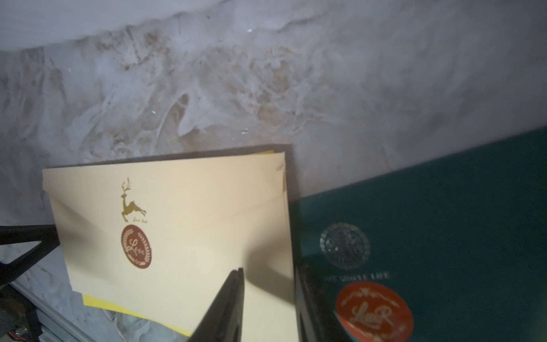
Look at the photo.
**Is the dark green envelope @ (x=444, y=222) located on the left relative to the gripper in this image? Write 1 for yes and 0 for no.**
0

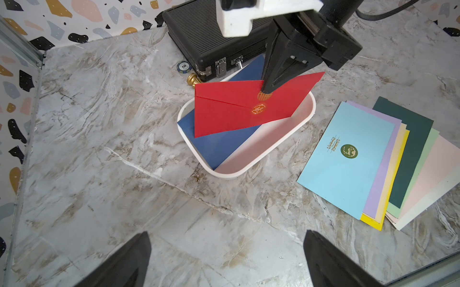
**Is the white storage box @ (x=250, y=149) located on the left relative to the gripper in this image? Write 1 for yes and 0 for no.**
0

